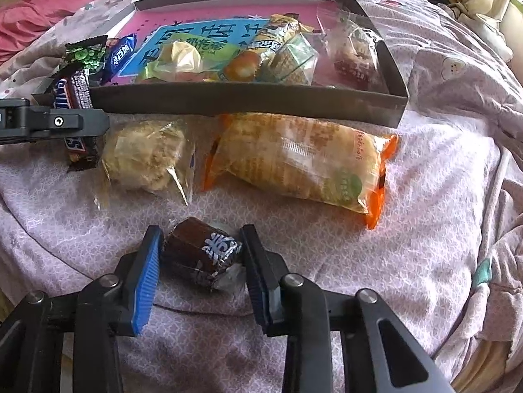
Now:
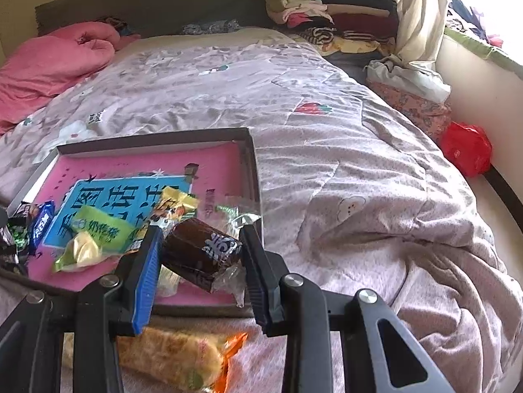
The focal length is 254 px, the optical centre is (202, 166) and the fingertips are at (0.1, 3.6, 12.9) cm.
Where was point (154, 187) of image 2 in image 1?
[254, 25]
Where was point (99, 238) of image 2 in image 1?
[201, 49]
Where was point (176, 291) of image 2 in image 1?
[312, 79]
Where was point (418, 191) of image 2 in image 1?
[502, 83]
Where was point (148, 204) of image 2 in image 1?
[250, 35]
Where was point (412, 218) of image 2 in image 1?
[500, 103]
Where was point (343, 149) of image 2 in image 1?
[434, 31]
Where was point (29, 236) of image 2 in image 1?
[106, 60]
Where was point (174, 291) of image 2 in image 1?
[310, 80]
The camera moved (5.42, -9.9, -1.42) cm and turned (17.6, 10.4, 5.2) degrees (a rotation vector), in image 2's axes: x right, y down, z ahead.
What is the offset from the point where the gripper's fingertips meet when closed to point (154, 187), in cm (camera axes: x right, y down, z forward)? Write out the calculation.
Same point in image 1: (254, 25)
Lens distortion: too large to triangulate
Depth ≈ 29.6 cm
Right of the camera = (x − centre x) × depth / focal length = (154 − 202) × 29.6 / 254 = -5.6 cm
Down from the camera = (y − centre y) × depth / focal length = (187 − 166) × 29.6 / 254 = 2.4 cm
From the fingertips = (right, down, depth) − fingertips = (-5.6, 2.4, 29.6) − (0.1, 3.6, 12.9) = (-5.7, -1.2, 16.7) cm
Between the fingers? no
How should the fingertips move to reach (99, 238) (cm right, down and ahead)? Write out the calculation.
Same point in image 1: (201, 49)
Lens distortion: too large to triangulate
Depth ≈ 22.5 cm
Right of the camera ≈ -10.0 cm
Down from the camera ≈ 7.0 cm
From the fingertips = (right, down, depth) − fingertips = (-10.0, 7.0, 22.5) − (0.1, 3.6, 12.9) = (-10.1, 3.4, 9.6) cm
Between the fingers? no
